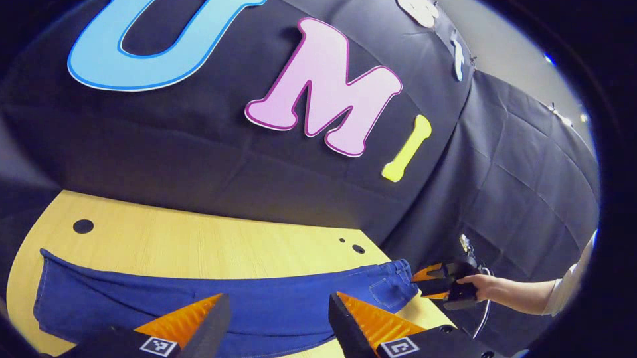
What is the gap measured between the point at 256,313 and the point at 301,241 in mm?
312

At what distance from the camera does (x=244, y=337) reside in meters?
0.229

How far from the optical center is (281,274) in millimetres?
416

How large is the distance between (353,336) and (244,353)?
0.263 meters

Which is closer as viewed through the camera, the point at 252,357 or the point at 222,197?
the point at 252,357

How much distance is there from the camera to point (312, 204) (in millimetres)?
621

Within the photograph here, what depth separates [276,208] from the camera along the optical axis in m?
0.570

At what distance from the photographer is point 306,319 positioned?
0.309m

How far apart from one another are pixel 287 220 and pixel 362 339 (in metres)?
0.558

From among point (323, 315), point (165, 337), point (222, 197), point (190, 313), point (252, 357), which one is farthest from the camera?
point (222, 197)

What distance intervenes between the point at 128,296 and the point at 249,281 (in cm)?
23.7

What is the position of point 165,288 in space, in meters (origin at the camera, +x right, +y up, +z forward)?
(-0.249, -0.204, 0.239)

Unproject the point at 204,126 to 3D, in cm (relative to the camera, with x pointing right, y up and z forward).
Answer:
(-21.2, 12.1, 35.4)

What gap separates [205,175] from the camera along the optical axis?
416 mm

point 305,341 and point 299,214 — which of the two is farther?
point 299,214

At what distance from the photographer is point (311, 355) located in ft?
0.777

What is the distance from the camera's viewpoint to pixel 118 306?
0.494ft

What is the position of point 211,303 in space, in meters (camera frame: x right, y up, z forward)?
(-0.066, -0.090, 0.100)

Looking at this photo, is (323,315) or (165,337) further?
(323,315)

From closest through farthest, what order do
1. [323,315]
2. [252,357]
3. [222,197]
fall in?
[252,357] < [323,315] < [222,197]

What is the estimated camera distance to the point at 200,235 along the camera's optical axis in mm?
416

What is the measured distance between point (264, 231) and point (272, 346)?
1.187ft

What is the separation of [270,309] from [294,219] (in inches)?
13.61
